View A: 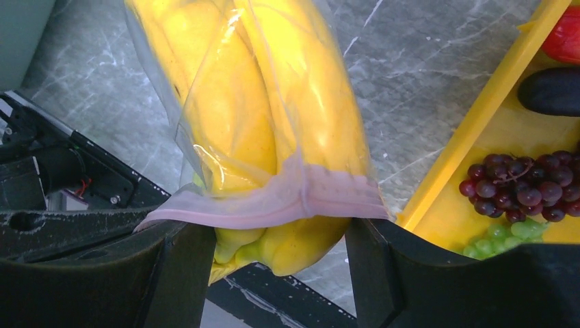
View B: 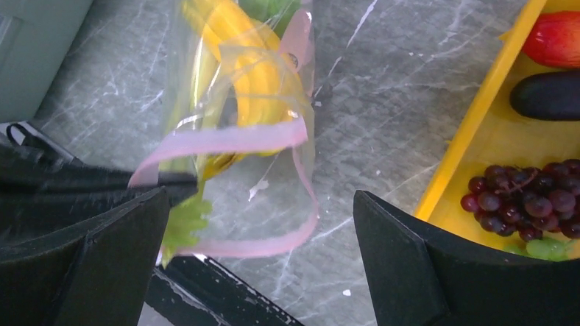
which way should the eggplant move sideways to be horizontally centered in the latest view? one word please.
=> Left.
